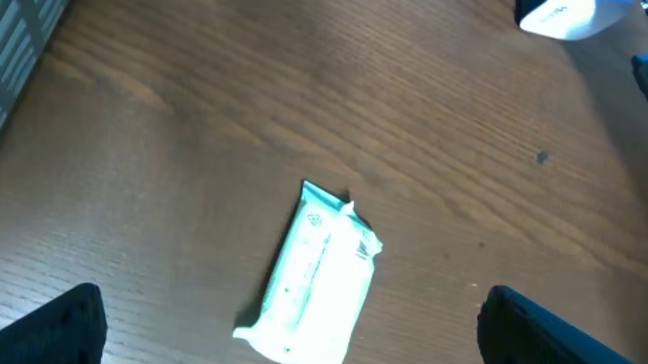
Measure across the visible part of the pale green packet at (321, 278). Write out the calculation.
Physical span ≈ 12.2 cm
Edge pixels: (282, 363), (353, 211)
Span in pixels = √((353 − 282)² + (363 − 211)²) = 168 px
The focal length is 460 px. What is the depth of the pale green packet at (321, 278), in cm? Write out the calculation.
Depth = focal length × physical span ÷ span in pixels = 460 × 12.2 ÷ 168 = 33.4 cm
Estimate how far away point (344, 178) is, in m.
0.38
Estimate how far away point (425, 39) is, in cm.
42.1
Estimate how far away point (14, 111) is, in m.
0.31
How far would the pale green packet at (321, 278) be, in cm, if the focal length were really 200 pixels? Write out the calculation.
Depth = focal length × physical span ÷ span in pixels = 200 × 12.2 ÷ 168 = 14.5 cm
